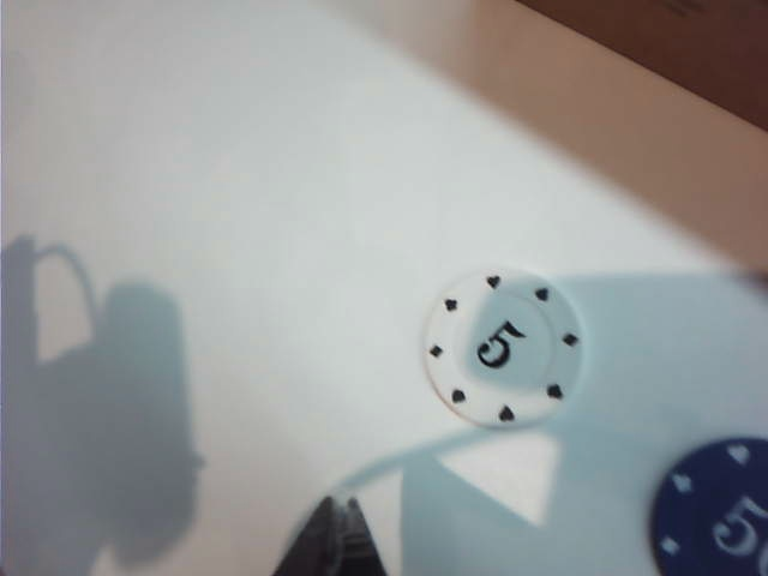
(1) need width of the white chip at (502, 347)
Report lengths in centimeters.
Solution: approx. 3.8 centimeters
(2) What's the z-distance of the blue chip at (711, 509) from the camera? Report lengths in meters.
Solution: approx. 0.109 meters
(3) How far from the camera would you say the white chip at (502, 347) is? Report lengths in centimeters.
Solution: approx. 13.4 centimeters
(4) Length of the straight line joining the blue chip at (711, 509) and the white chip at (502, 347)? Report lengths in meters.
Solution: approx. 0.053 meters
